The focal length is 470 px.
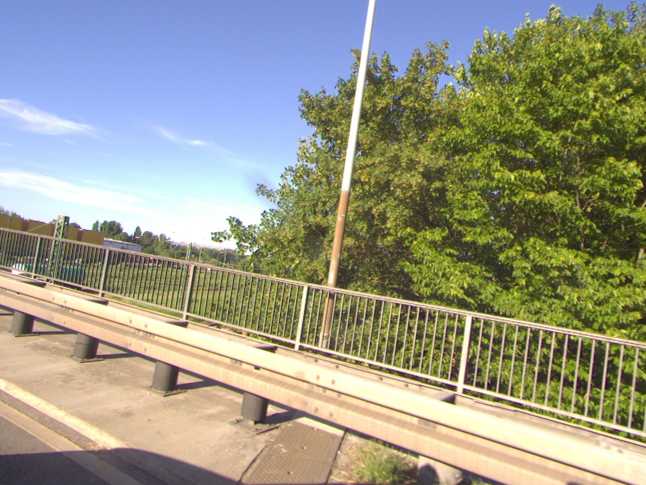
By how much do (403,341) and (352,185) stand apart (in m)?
2.39

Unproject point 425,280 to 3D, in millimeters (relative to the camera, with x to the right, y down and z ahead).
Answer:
(1482, 521, 6651)

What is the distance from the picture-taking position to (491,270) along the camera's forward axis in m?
8.46

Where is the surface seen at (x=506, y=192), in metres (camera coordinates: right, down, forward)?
(2.70, -0.71, 6.72)

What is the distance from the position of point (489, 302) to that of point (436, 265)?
106 cm

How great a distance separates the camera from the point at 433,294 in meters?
6.50

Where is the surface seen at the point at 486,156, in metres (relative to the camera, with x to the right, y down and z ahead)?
(2.55, -1.29, 7.17)

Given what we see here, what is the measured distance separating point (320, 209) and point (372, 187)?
348 centimetres

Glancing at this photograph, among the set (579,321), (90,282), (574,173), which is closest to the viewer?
(579,321)

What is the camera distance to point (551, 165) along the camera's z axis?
8.45 meters

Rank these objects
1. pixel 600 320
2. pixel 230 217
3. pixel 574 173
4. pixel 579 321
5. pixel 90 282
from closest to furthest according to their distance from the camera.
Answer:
pixel 600 320 < pixel 579 321 < pixel 574 173 < pixel 90 282 < pixel 230 217

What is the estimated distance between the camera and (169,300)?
8.75 metres

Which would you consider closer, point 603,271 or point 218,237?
point 603,271

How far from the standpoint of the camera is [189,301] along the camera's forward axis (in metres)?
8.30

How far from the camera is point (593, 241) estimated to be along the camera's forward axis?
8.41 metres

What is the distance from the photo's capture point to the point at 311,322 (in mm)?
7003

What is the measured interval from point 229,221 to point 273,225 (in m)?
1.23

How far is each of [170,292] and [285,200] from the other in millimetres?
5397

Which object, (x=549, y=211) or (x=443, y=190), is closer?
(x=549, y=211)

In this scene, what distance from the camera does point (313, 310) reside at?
711 cm

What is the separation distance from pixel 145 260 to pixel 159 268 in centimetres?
34

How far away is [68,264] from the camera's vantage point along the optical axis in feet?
35.0

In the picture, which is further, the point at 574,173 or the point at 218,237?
the point at 218,237
